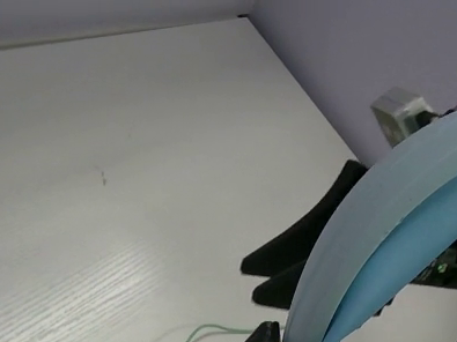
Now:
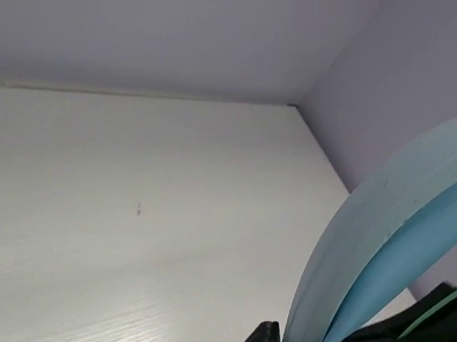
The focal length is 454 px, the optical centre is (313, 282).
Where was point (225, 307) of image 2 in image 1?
[214, 266]
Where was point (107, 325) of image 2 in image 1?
[101, 312]
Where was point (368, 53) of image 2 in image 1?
out of view
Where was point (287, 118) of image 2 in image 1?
[240, 33]
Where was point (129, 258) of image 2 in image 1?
[106, 235]
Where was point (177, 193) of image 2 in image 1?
[140, 151]
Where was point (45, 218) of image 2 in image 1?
[7, 212]
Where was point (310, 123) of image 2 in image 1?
[266, 34]
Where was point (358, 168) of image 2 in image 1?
[325, 81]
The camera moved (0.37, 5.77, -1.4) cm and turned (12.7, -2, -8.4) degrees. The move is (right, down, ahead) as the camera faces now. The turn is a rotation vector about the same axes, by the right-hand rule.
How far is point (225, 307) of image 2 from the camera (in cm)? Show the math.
In image 1: (214, 266)
Lens distortion: small
Without the rotation = (214, 266) rotated by (-12.7, 2, 8.4) degrees = (225, 354)
Disparity in y = 354 − 307 = 47 px
Pixels from centre = 354 − 282 = 72 px
Depth = (focal length × move down − pixels from centre × move ahead) / disparity = (454 × 5.77 − 72 × (-1.4)) / 47 = (2619.58 − (-100.8)) / 47 = 2720.38 / 47 = 57.9 cm
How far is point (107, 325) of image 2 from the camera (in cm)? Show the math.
In image 1: (101, 312)
Lens distortion: small
Without the rotation = (101, 312) rotated by (-12.7, 2, 8.4) degrees = (104, 383)
Disparity in y = 383 − 325 = 58 px
Pixels from centre = 383 − 282 = 101 px
Depth = (focal length × move down − pixels from centre × move ahead) / disparity = (454 × 5.77 − 101 × (-1.4)) / 58 = (2619.58 − (-141.4)) / 58 = 2760.98 / 58 = 47.6 cm
